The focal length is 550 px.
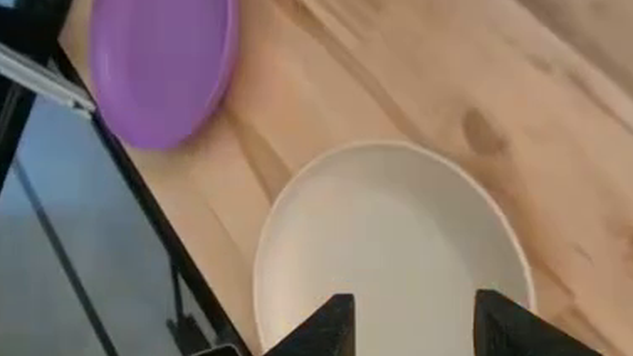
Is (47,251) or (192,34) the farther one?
(47,251)

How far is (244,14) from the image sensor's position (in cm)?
43.9

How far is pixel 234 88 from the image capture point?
445mm

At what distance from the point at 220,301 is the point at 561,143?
297mm

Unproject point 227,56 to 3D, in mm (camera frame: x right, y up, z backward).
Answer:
(-65, 90, -424)

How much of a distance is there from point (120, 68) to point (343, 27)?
0.258m

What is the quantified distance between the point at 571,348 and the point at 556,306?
0.229 metres

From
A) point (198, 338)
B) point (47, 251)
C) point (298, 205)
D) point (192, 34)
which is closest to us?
point (298, 205)

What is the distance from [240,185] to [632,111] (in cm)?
28.4

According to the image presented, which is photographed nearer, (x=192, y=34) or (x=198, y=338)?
(x=198, y=338)

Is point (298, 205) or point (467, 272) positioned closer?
point (467, 272)

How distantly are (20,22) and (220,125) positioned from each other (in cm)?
29.0

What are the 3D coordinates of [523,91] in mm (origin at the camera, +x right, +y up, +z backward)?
(114, 47, -295)

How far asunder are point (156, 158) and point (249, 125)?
0.404 feet

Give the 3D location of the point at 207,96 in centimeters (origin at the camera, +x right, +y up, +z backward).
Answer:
(-8.6, 6.4, -45.4)

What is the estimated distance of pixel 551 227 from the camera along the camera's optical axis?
282mm

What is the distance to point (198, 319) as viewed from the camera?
17.75 inches

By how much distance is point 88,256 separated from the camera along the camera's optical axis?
2141mm

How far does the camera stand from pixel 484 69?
1.017ft

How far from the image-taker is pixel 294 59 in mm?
404

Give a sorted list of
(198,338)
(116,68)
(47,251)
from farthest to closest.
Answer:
(47,251), (116,68), (198,338)

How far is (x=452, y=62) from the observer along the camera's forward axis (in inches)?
12.73

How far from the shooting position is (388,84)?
1.155 feet
